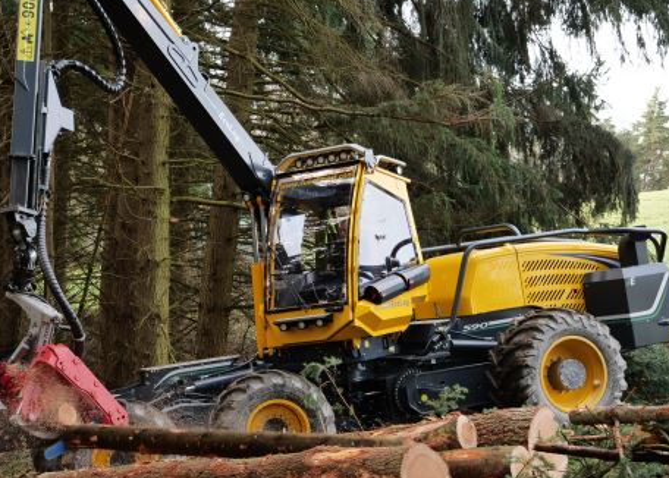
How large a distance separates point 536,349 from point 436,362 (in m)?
0.83

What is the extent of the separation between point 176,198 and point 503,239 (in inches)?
127

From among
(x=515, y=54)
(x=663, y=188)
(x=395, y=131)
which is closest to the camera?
(x=395, y=131)

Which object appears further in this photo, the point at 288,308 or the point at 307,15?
the point at 307,15

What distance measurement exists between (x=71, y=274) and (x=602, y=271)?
7352mm

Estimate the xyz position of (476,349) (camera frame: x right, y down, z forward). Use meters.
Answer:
(1.17, 0.92, 9.76)

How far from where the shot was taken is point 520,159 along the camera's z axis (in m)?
15.5

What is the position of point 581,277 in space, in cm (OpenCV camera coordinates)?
(221, 35, 1058)

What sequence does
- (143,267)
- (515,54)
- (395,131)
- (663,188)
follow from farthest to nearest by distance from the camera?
(663,188), (515,54), (395,131), (143,267)

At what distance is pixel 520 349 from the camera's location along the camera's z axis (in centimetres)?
931

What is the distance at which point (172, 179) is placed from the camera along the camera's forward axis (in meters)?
13.9

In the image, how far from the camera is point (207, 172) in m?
14.3

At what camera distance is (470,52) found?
594 inches

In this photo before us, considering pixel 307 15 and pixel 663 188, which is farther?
pixel 663 188

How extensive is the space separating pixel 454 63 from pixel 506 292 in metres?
5.35

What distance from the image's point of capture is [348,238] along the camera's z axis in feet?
29.4

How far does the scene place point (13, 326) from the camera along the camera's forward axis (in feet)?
44.3

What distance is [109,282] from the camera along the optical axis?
13.6m

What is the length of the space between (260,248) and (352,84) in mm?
4098

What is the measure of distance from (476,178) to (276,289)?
583 centimetres

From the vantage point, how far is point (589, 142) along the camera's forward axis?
1597 cm

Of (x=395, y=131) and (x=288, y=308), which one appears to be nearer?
(x=288, y=308)

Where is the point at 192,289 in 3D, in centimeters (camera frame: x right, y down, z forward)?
(-185, 66, 1522)
